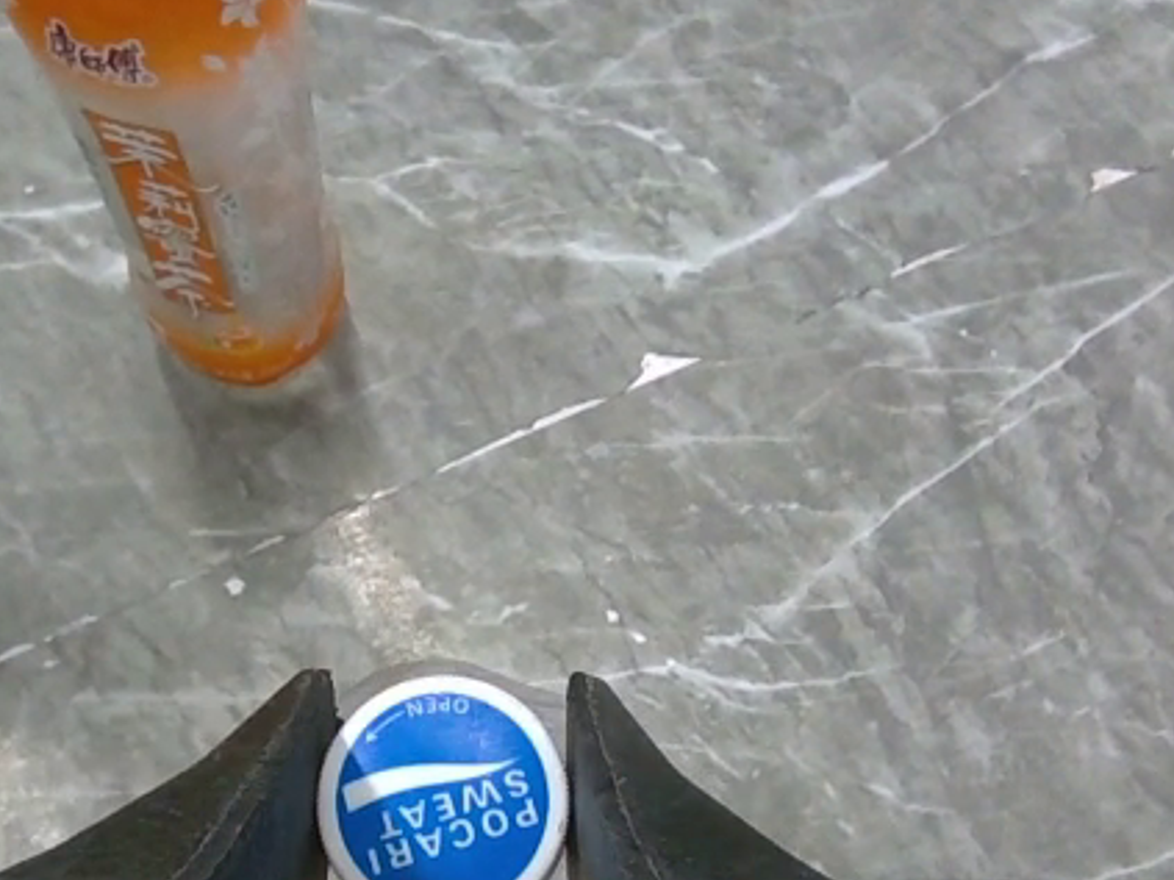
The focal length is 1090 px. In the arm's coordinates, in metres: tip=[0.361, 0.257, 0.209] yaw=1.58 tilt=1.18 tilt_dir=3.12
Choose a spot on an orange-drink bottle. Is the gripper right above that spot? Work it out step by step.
Orange-drink bottle: at (162, 15)
Spot straight below the gripper: (448, 700)
Offset right in the picture ≈ -0.057 m
Offset up in the picture ≈ 0.136 m
Picture right, in the arm's axes = (cos(yaw), sin(yaw)) = (cos(1.58), sin(1.58)) = (-0.009, 1.000)
Picture up, in the arm's axes = (-sin(yaw), cos(yaw)) = (-1.000, -0.009)
Move = offset right × picture right + offset up × picture up = -0.057 × (-0.009, 1.000) + 0.136 × (-1.000, -0.009) = (-0.135, -0.058) m
Target = tip + move = (0.361, 0.257) + (-0.135, -0.058) = (0.226, 0.199) m
Distance to move = √((-0.135)² + (-0.058)²) = 0.147 m
Lined up (within 0.02 m)? 0.147 ≥ 0.02, so no
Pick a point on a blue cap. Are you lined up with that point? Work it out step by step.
Blue cap: at (445, 806)
Spot straight below the gripper: (448, 700)
Offset right in the picture ≈ -0.001 m
Offset up in the picture ≈ -0.017 m
Picture right, in the arm's axes = (cos(yaw), sin(yaw)) = (cos(1.58), sin(1.58)) = (-0.009, 1.000)
Picture up, in the arm's axes = (-sin(yaw), cos(yaw)) = (-1.000, -0.009)
Move = offset right × picture right + offset up × picture up = -0.001 × (-0.009, 1.000) + (-0.017) × (-1.000, -0.009) = (0.017, -0.001) m
Target = tip + move = (0.361, 0.257) + (0.017, -0.001) = (0.378, 0.256) m
Distance to move = √(0.017² + (-0.001)²) = 0.017 m
Lined up (within 0.02 m)? 0.017 < 0.02, so yes
